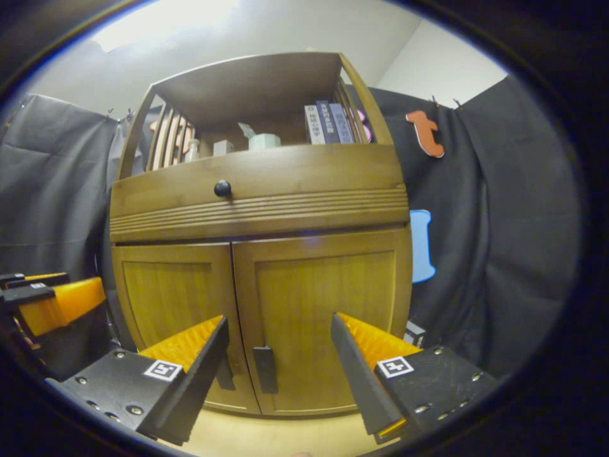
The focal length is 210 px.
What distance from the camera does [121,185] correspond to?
0.891ft

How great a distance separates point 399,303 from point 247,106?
2.745 ft

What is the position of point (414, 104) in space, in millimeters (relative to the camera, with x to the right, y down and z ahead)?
(611, -735, 764)

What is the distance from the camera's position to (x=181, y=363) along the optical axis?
0.069 metres

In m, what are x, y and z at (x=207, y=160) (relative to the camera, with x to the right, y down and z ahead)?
(-0.159, -0.133, 0.296)

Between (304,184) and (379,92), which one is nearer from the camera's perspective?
(304,184)

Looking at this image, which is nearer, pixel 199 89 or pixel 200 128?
pixel 199 89

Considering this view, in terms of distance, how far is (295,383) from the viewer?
0.909 ft

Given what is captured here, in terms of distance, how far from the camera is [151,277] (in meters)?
0.276

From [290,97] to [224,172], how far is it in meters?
0.556

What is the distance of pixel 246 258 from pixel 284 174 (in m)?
0.153

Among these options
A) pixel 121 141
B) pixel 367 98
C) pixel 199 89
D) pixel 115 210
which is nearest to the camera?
pixel 115 210

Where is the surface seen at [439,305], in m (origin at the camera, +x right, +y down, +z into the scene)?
(0.614, 0.374, 0.698)

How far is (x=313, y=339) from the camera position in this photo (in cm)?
28.3

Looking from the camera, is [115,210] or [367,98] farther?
[367,98]

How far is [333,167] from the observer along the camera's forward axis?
299 mm

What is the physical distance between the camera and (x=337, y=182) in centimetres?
29.6

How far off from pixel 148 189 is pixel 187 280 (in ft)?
0.662

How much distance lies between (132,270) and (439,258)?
0.987 m

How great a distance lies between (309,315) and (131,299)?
347 mm

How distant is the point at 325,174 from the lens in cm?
29.8

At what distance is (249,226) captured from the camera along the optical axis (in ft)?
0.940

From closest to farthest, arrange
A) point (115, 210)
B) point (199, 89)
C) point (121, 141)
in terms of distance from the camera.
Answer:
1. point (115, 210)
2. point (199, 89)
3. point (121, 141)
